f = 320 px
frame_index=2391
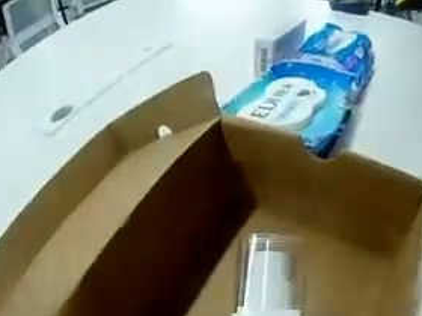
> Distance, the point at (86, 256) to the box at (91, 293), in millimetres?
About 22 mm.
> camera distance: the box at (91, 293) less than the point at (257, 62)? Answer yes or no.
yes
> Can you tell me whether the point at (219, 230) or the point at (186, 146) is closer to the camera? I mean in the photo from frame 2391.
the point at (186, 146)
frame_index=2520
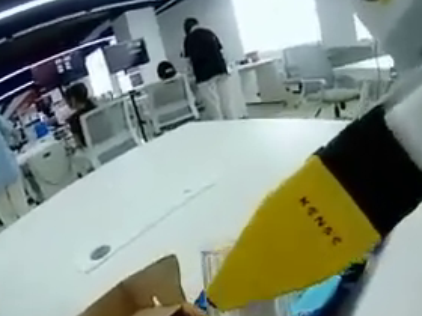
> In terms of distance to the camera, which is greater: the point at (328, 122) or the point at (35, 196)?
The point at (35, 196) is further away.
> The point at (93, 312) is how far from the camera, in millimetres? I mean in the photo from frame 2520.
I'd say 310 mm.
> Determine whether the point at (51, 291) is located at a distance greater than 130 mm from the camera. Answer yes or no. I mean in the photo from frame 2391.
yes
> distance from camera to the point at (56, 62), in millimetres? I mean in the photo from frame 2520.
About 2885 mm.
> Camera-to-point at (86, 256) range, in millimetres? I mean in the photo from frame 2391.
168 mm, roughly.
